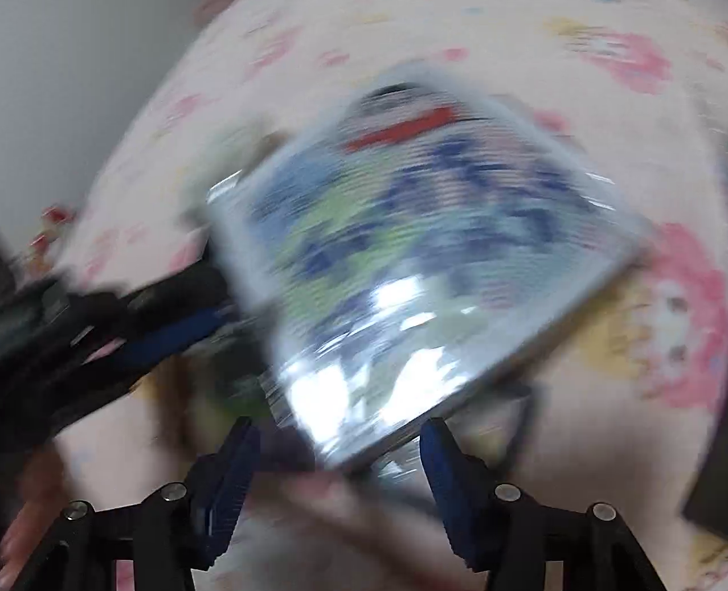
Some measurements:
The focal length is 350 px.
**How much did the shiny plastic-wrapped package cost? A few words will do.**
Can't tell from the photo

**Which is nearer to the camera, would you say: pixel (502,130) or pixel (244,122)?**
Pixel (502,130).

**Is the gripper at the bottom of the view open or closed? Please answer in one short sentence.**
The gripper is open.

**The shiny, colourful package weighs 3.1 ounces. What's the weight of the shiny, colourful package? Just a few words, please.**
3.1 ounces

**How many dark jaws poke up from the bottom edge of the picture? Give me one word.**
Two

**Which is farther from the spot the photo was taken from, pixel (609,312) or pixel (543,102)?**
Pixel (543,102), I'd say.

